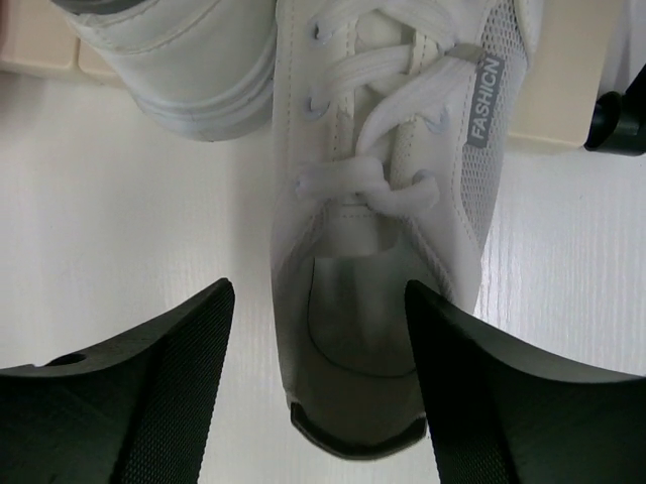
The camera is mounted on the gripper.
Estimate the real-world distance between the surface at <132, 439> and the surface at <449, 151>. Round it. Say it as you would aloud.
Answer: Ten centimetres.
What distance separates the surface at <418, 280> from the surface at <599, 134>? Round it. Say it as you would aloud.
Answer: Eleven centimetres.
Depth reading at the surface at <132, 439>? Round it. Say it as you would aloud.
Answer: Seven centimetres.
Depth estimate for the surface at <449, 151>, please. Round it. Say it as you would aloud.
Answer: Eleven centimetres.
